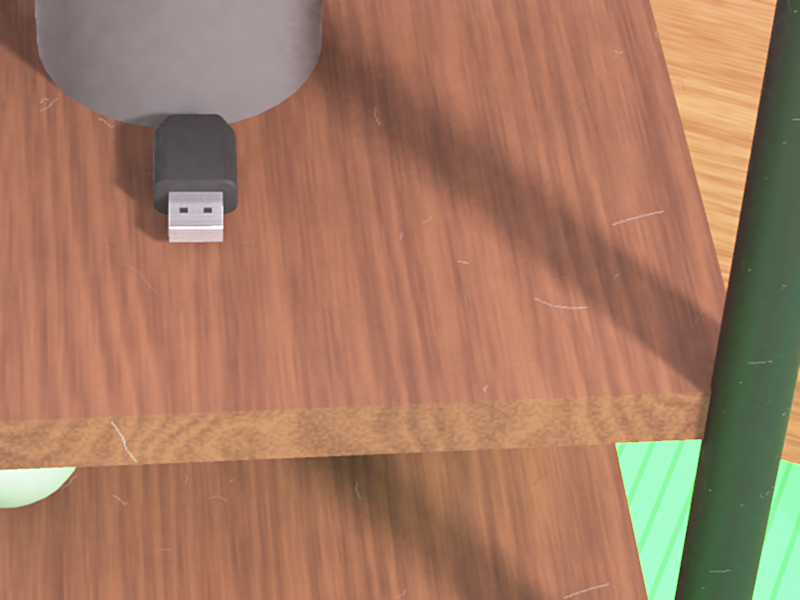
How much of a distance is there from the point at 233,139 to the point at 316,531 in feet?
0.465

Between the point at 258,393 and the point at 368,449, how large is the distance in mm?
27

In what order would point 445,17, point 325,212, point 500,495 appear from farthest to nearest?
point 500,495 > point 445,17 > point 325,212

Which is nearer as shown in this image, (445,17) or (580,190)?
(580,190)

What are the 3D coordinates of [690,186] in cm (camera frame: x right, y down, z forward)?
(6.7, -2.6, 65.4)

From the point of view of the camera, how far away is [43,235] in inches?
24.91

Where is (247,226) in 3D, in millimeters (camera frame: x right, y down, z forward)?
(-34, -16, 638)

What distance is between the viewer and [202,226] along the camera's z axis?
2.054 ft

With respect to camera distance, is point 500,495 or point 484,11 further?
point 500,495

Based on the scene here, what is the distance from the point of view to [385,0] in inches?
27.53

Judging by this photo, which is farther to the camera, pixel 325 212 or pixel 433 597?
pixel 433 597

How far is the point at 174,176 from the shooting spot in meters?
0.633

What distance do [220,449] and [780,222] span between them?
0.130 meters

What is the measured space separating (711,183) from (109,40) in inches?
34.87

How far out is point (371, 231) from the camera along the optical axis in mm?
638

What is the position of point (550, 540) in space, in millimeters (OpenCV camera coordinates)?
(40, 63, 748)

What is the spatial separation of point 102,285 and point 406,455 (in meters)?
0.167

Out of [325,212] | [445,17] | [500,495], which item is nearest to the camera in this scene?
[325,212]

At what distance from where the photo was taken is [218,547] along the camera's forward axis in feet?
2.432

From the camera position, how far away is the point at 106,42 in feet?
2.123

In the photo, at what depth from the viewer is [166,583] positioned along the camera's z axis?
0.732 metres

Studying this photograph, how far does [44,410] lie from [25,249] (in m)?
0.050

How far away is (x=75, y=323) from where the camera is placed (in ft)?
2.012
